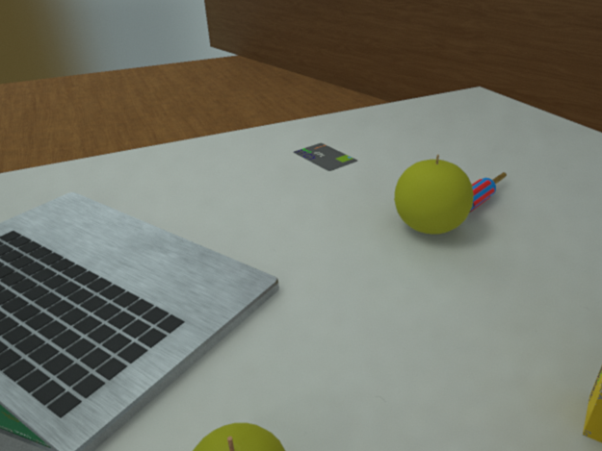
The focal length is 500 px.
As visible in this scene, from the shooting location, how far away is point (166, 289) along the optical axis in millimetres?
457

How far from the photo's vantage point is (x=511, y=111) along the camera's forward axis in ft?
2.82

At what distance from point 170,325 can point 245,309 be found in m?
0.06

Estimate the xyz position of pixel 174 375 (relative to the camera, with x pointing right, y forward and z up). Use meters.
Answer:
(-0.094, 0.379, -0.113)

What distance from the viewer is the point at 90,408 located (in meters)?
0.35

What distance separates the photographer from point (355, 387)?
36.8cm

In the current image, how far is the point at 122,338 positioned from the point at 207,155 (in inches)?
15.20

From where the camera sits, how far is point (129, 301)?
0.45m

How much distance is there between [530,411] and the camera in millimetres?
341

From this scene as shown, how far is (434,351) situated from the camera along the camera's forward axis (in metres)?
0.39

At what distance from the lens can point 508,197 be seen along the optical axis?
0.60 metres

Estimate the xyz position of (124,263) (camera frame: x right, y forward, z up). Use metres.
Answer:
(-0.171, 0.496, -0.037)

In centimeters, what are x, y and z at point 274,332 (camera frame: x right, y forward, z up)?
(-2.2, 42.1, -9.0)

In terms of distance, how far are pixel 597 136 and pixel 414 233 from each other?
0.43m

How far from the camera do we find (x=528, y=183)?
0.63 meters
